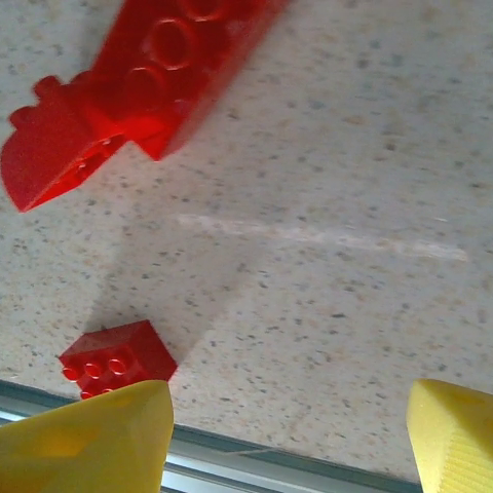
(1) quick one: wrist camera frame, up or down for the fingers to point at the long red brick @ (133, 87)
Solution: up
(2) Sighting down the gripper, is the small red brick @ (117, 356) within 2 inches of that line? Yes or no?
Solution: no
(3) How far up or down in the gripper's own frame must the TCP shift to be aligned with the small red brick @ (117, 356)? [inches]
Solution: 2.1 inches down
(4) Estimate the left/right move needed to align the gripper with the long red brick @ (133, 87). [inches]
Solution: 1.8 inches to the left
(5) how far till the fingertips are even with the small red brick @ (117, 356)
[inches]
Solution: 3.0 inches
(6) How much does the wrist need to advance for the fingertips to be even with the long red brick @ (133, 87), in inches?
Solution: 2.4 inches
